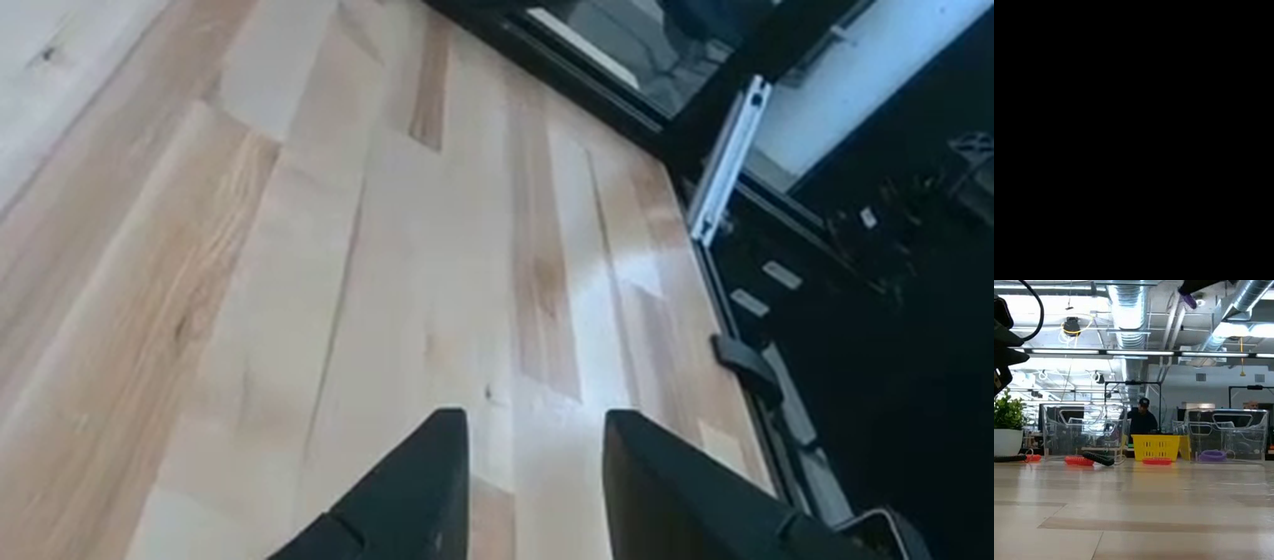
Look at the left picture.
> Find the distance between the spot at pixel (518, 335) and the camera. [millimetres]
It's about 409 millimetres away.
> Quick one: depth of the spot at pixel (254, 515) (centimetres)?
It's 24.7 centimetres away.
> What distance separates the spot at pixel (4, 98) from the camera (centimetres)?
About 29.9 centimetres.
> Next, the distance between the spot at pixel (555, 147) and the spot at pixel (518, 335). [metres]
I'd say 0.243 metres.
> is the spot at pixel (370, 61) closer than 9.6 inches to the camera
No.
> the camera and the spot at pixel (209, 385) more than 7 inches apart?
Yes.
